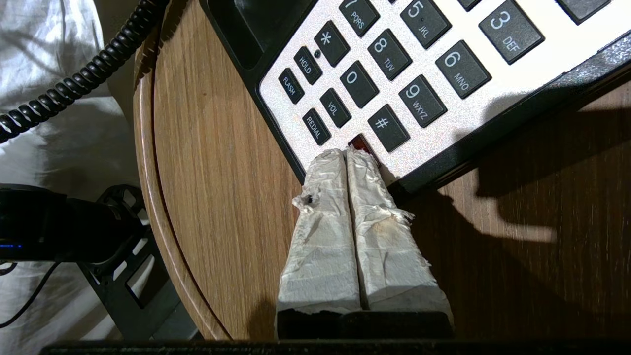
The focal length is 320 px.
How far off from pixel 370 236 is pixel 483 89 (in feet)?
0.19

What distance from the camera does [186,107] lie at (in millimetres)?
235

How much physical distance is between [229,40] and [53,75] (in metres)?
0.35

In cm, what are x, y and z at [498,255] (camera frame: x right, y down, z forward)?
(8.1, 3.2, 13.9)

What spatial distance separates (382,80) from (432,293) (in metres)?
0.08

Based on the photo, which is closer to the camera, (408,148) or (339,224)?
(339,224)

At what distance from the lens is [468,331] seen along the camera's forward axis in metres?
0.15

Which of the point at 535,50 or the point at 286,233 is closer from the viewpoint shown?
the point at 535,50

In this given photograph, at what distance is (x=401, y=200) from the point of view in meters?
0.12

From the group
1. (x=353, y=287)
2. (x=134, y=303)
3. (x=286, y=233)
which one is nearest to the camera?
(x=353, y=287)

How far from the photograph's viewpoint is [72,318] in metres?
0.65

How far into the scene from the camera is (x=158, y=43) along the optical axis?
243 millimetres

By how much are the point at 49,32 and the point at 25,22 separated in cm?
1.9

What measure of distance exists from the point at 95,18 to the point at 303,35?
36.7 cm

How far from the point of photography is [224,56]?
205 mm

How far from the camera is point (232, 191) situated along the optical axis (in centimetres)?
21.9

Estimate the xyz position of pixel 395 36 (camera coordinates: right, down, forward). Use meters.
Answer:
(0.028, -0.051, 0.110)

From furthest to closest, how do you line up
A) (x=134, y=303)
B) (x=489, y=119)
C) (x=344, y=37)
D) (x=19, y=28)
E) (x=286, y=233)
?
(x=134, y=303), (x=19, y=28), (x=286, y=233), (x=344, y=37), (x=489, y=119)

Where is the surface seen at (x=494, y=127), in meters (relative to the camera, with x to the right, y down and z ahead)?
(0.055, -0.017, 0.096)

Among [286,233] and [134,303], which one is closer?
[286,233]

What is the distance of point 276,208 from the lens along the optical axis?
19.9cm

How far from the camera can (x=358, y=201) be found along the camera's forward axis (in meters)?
0.10
